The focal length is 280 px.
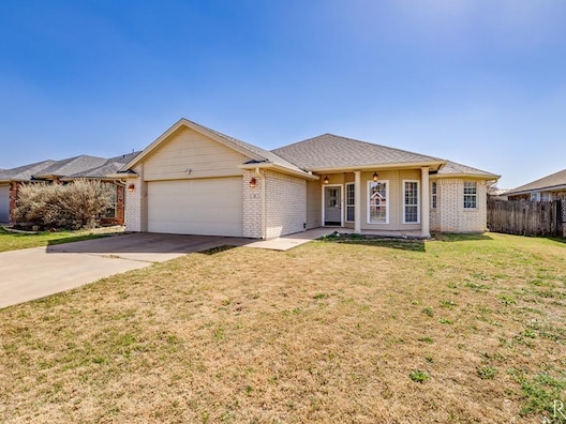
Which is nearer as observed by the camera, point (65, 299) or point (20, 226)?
point (65, 299)

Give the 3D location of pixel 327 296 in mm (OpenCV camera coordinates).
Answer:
(714, 1346, 4530)

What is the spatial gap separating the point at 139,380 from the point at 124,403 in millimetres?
273

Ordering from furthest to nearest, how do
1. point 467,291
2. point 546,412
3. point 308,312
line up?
point 467,291, point 308,312, point 546,412

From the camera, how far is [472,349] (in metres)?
2.93

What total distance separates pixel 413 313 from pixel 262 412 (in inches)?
104

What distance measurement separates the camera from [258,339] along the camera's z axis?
3.12 m

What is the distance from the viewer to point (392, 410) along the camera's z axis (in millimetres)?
2061

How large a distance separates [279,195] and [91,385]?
8.92m

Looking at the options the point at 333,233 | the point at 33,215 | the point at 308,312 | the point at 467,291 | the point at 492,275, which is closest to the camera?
the point at 308,312

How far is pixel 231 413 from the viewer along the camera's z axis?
2.03m

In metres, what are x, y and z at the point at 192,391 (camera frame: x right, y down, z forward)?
(-0.73, 1.43, 2.26)

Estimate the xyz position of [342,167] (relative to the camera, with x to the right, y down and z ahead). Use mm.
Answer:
(2508, -1896, 11770)

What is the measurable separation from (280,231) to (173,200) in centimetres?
476

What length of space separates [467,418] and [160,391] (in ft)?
7.51

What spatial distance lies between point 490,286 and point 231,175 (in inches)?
325

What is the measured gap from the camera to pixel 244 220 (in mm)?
10287

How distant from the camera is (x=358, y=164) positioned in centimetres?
1156

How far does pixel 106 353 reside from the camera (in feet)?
9.23

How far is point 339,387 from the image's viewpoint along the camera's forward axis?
2.34 metres

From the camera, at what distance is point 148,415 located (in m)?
1.99

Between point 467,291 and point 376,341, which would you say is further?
point 467,291

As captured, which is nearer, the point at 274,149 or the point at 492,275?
the point at 492,275
